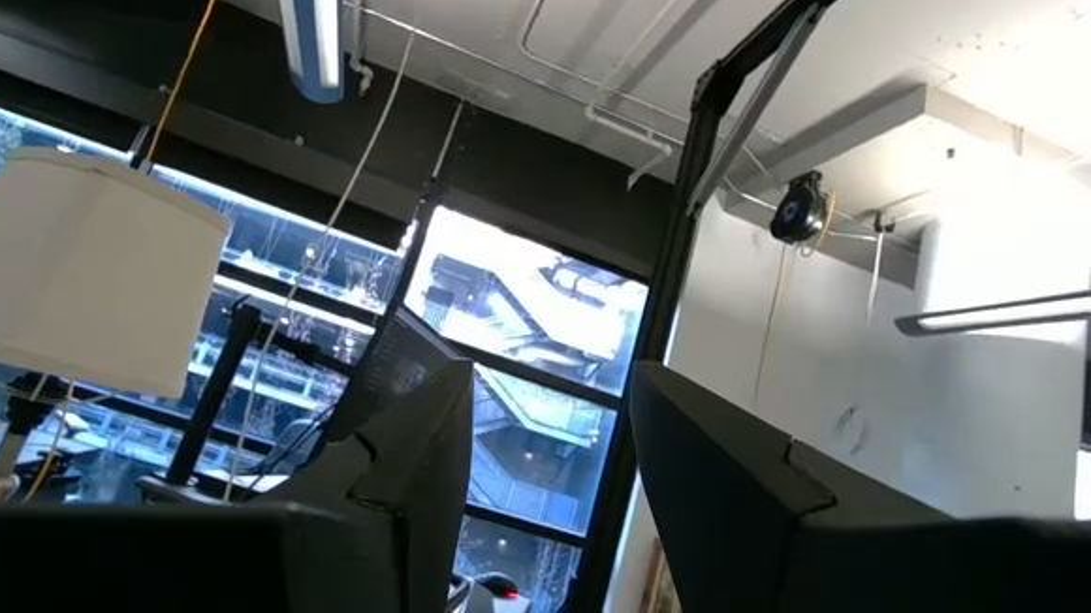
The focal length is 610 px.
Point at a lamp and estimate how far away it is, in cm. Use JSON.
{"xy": [61, 290], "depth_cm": 54.0}
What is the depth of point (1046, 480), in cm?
287.7
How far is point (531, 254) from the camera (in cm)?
383.8
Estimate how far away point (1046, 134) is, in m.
2.763
